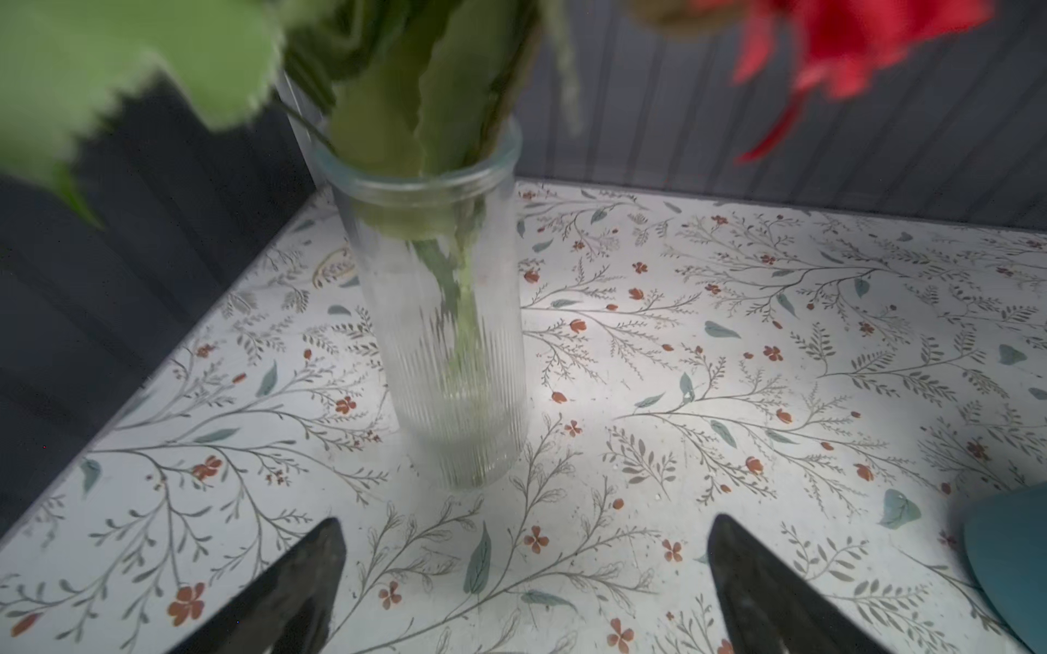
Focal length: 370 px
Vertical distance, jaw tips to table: 14.6cm.
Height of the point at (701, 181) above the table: 0.0cm.
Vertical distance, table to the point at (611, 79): 10.6cm.
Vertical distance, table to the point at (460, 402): 8.9cm.
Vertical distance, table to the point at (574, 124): 5.4cm.
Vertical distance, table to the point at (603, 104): 8.0cm.
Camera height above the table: 25.0cm.
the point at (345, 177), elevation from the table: 19.8cm.
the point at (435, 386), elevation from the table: 10.0cm.
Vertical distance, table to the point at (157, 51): 23.6cm.
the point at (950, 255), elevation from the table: 0.0cm.
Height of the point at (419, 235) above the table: 17.8cm.
